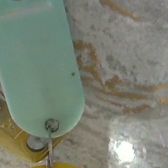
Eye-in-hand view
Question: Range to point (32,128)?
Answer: Around 3.4 in

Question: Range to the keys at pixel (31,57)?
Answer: Around 3.2 in

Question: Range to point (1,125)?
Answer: Around 3.5 in

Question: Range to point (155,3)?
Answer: Around 3.2 in

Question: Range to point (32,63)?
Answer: Around 3.2 in

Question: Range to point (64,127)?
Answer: Around 3.5 in

